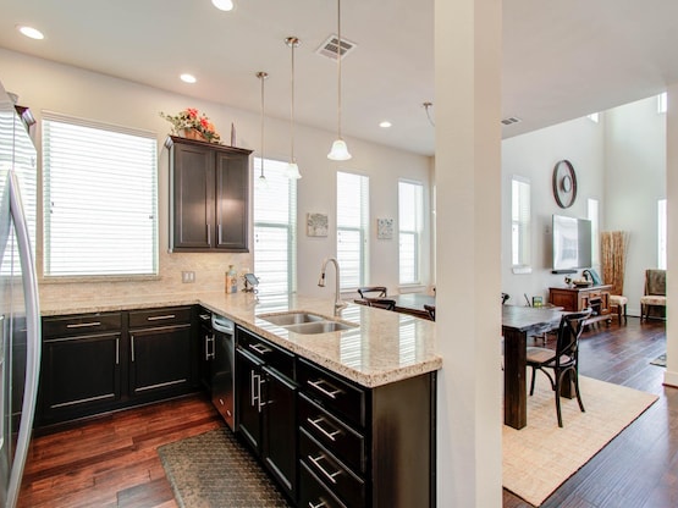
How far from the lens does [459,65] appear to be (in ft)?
4.33

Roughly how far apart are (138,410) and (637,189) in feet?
32.3

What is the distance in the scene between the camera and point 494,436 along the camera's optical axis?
1362 millimetres

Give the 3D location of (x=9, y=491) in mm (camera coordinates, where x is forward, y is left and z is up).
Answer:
(1224, 1148, -828)

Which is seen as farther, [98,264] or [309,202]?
[309,202]

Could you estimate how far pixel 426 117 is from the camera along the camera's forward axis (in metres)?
4.36

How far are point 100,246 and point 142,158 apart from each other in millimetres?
982

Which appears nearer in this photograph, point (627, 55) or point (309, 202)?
point (627, 55)

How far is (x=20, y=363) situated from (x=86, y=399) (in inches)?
76.7

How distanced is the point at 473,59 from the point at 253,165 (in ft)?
11.0

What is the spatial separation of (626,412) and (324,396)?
3004mm

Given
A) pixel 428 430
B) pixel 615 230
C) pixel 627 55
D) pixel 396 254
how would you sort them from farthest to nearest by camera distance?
pixel 615 230 > pixel 396 254 > pixel 627 55 > pixel 428 430

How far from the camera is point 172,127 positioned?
374 cm

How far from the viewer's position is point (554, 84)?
3473 millimetres

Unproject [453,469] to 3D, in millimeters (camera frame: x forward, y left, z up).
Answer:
(1381, -468, -876)

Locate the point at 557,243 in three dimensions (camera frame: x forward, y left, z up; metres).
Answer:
(6.67, -4.33, 0.20)

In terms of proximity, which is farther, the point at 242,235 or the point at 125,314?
the point at 242,235

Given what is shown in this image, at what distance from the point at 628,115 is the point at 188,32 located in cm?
926

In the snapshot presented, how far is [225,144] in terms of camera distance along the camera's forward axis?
392 cm

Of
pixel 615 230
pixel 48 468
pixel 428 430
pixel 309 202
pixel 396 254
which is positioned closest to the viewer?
pixel 428 430

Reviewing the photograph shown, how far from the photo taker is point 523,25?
8.35ft

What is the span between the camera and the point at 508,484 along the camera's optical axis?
205 cm

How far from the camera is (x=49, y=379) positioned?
9.03 ft
